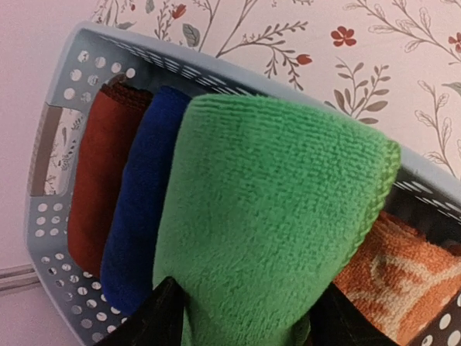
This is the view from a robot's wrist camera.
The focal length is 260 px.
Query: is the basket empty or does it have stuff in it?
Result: it has stuff in it
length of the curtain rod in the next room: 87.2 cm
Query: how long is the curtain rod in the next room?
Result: the curtain rod in the next room is 87.2 cm long.
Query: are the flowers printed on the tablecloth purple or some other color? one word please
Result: red
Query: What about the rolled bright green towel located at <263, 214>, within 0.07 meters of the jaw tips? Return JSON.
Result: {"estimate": true}
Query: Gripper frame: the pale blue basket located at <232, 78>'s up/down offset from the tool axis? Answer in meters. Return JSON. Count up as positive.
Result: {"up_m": 0.073}
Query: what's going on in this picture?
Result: a dark gripper is at a green cloth above a plastic basket holding other colored cloths, on a floral-patterned surface.
